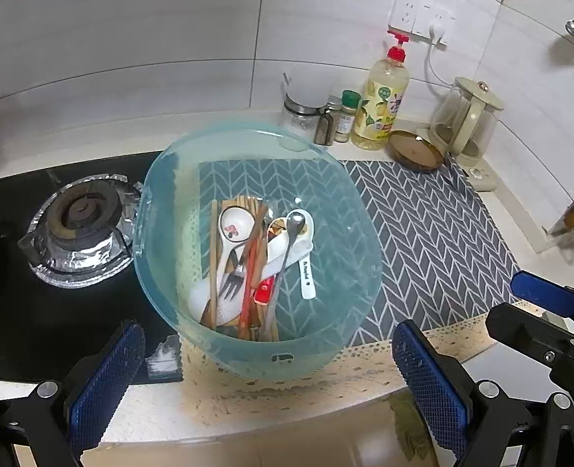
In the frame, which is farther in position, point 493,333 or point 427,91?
point 427,91

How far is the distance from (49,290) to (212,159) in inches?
13.35

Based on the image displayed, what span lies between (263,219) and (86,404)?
14.70 inches

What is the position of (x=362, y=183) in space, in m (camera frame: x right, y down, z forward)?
(0.143, -0.095, 0.562)

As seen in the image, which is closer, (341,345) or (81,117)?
(341,345)

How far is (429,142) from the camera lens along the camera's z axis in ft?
2.211

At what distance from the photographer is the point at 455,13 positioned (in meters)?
0.487

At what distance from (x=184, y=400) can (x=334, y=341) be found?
0.569 ft

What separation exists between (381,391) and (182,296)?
26.4cm

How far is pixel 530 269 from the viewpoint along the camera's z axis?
504 mm

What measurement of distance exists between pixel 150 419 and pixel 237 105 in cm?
56.8

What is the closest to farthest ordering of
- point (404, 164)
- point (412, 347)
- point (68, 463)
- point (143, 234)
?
1. point (68, 463)
2. point (412, 347)
3. point (143, 234)
4. point (404, 164)

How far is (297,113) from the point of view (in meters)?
0.537

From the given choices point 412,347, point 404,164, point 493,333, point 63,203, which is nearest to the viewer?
point 412,347

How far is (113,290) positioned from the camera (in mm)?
338

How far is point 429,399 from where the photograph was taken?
77mm

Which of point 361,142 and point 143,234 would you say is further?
point 361,142

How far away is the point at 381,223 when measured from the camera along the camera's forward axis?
1.638 feet

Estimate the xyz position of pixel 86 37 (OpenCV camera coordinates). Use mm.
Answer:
(-345, -349, 371)

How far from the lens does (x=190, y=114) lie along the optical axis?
0.567 metres

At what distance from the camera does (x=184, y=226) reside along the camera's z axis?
1.366 ft

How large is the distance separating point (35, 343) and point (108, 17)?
519 mm

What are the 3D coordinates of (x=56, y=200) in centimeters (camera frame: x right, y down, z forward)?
(-35.1, -5.3, 37.0)
